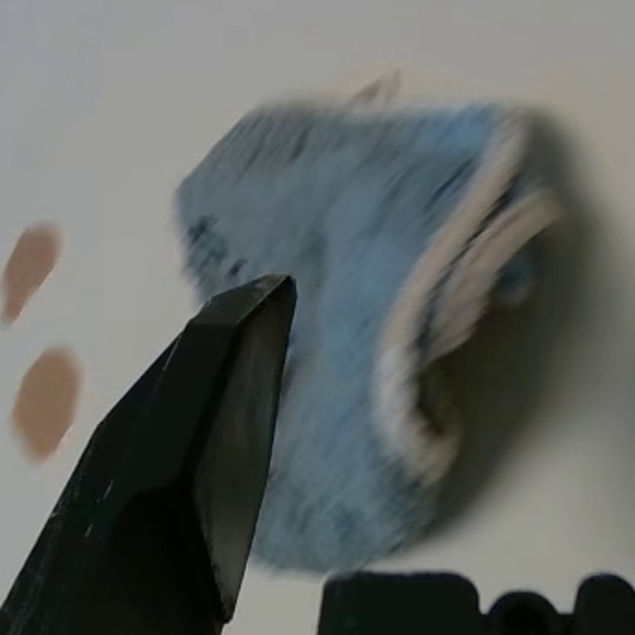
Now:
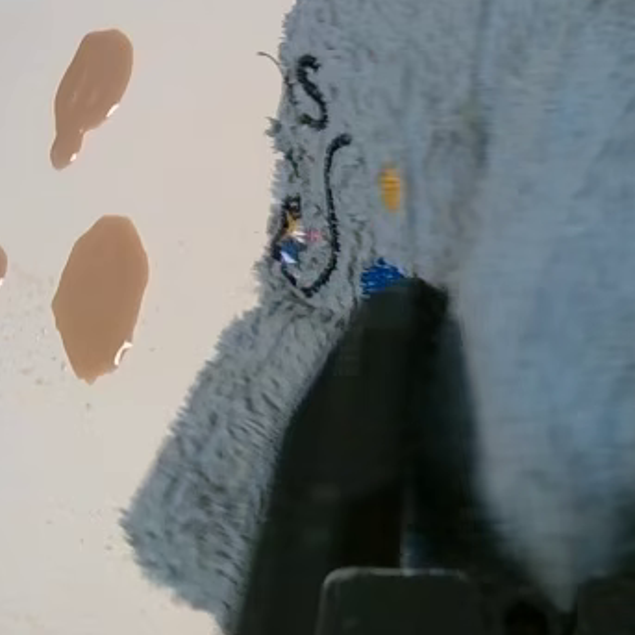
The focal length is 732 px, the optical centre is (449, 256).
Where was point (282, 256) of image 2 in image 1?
hidden
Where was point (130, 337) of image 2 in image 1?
[77, 426]
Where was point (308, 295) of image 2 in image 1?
hidden
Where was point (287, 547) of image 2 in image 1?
on the gripper
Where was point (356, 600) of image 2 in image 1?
on the gripper
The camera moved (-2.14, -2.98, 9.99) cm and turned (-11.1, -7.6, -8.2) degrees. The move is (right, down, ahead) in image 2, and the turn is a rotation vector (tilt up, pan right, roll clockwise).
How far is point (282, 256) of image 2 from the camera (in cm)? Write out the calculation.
Same point in image 1: hidden, so can't triangulate
Estimated depth ≈ 14.6 cm
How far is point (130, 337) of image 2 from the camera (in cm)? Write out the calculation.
Same point in image 1: (77, 426)
Lens distortion: small
Corrected for the turn = (77, 426) rotated by (11.1, 7.6, 8.2) degrees = (189, 233)
Parallax in y = 233 − 337 = -104 px
Pixels from centre = 233 − 256 = -23 px
Depth = (focal length × move down − pixels from centre × move ahead) / parallax = (732 × (-2.98) − (-23) × 9.99) / (-104) = (-2181.36 − (-229.77)) / (-104) = -1951.59 / (-104) = 18.8 cm
